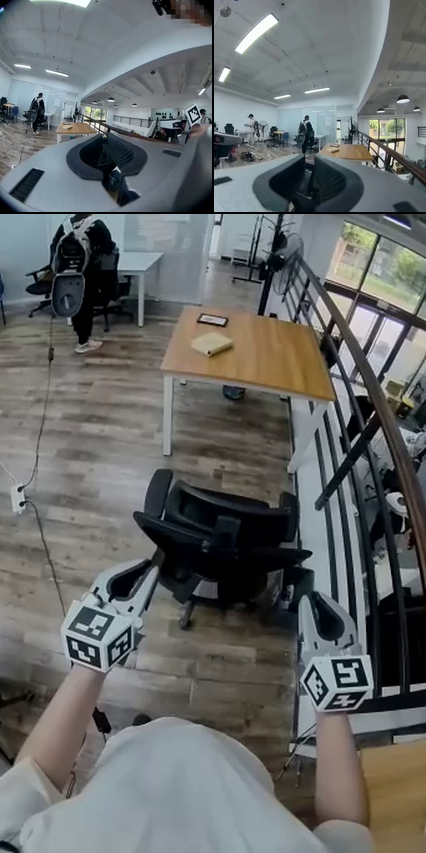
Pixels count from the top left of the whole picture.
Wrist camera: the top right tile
1. Please tell me the depth of the chair near (272, 130) as seen from the camera.
5.04m
2. Not the pixel distance, the real one: how far is pixel (304, 37) from the desk near (350, 151)?
3.32m
3. How far is it from pixel (313, 36) over to the chair near (272, 130)?
5.68m
4. Depth estimate for the desk near (350, 151), please.
1.56m
5. What's the z-distance of pixel (316, 38) from the camera?
2.24m
6. depth of pixel (304, 37)
2.17m
7. Does pixel (354, 108) appear closer to the camera than pixel (340, 145) in this picture? Reply YES or NO.
NO
